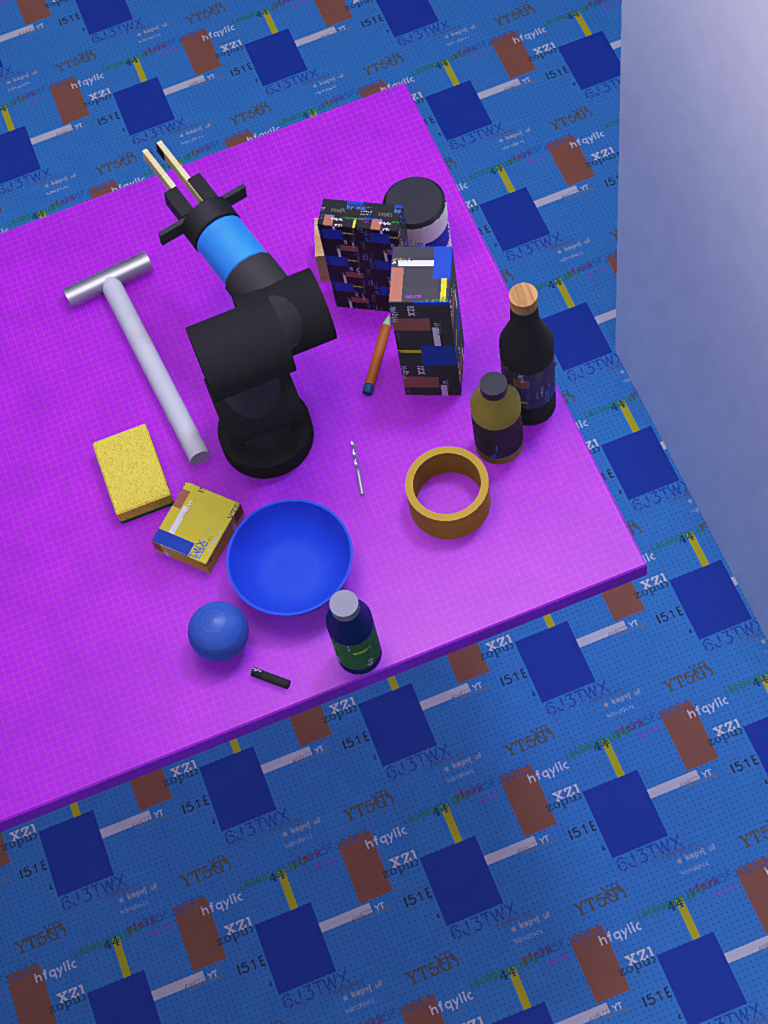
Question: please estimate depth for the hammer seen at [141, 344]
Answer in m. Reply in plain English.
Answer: The distance from the camera to the hammer seen at [141, 344] is 2.2 m.

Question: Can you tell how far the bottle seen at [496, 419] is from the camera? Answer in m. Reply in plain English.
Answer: From where the picture was taken, the bottle seen at [496, 419] is about 2.0 m away.

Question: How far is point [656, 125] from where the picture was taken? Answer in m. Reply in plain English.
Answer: Point [656, 125] appears at a camera distance of 2.4 m.

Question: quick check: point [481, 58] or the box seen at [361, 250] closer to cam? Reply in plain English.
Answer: In this photo, of point [481, 58] and the box seen at [361, 250], the one closer to the camera is the box seen at [361, 250].

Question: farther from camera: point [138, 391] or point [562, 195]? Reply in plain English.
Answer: In this photo, of point [138, 391] and point [562, 195], the more distant one is point [562, 195].

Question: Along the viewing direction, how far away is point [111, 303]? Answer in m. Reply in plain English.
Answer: The camera depth at point [111, 303] is 2.2 m.

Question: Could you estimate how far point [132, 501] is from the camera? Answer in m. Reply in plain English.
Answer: From the lens, point [132, 501] is about 2.1 m away.

